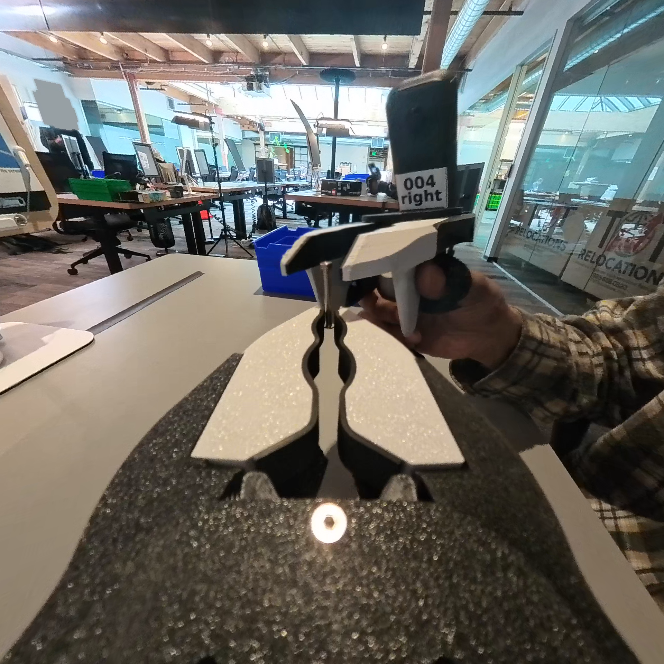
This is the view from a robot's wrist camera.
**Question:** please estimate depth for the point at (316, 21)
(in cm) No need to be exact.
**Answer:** 313cm from the camera.

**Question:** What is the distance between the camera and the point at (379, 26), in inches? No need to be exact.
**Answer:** 122in from the camera.

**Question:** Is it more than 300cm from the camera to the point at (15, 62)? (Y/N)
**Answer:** Y

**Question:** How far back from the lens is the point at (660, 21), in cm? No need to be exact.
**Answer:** 189cm from the camera.

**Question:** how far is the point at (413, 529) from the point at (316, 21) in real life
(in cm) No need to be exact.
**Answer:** It's about 468cm.

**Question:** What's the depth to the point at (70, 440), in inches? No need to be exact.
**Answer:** 10in or so.

